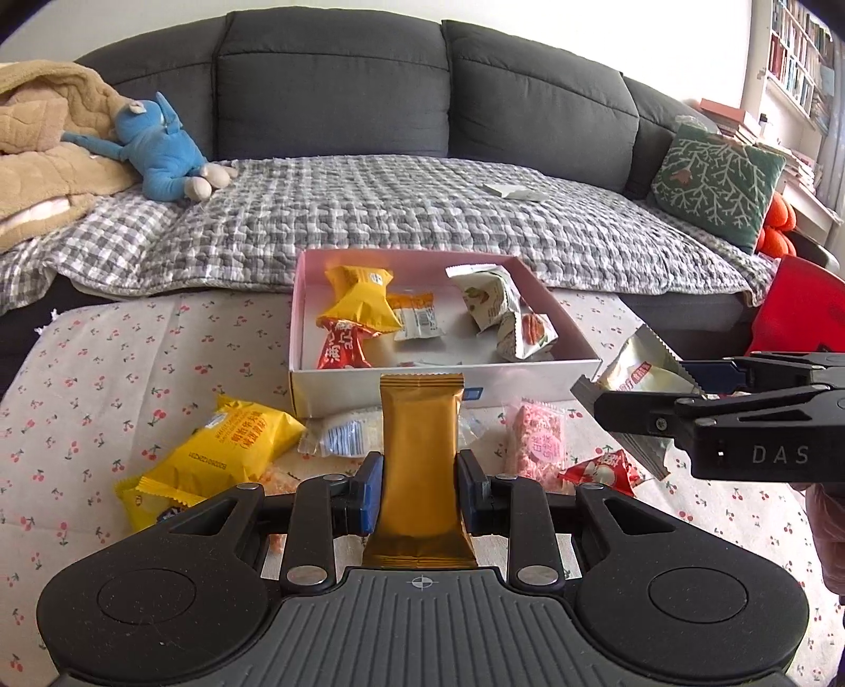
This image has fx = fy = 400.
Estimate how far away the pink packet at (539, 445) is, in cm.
27.6
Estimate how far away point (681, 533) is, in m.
0.063
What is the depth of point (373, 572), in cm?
6.2
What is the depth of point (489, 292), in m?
0.385
